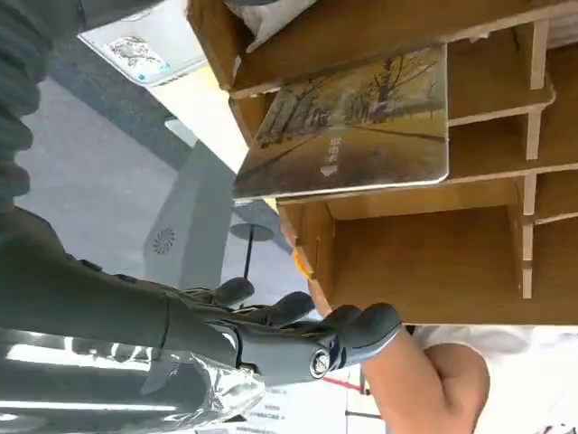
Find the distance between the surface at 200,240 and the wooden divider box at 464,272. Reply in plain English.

I'd say 1182 mm.

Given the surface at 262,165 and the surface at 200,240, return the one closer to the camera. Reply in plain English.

The closer one is the surface at 262,165.

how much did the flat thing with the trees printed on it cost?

can't tell from the photo

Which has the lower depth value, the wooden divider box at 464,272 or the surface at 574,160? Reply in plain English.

The surface at 574,160 is closer.

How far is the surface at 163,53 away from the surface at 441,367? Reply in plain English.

Around 625 mm, point to point.

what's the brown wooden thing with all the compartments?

a wooden shelf or organizer

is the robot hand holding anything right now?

no, it doesn't look like it's holding anything

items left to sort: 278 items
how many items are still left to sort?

278 items

